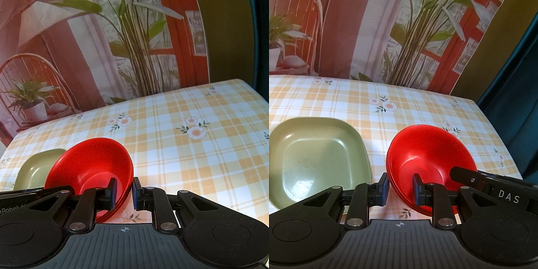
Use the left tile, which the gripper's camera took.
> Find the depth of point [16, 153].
450 millimetres
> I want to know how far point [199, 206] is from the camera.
74 millimetres
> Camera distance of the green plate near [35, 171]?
298 millimetres
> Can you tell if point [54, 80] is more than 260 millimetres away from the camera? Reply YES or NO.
YES
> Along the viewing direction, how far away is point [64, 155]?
183 millimetres
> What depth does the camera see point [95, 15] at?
354 millimetres
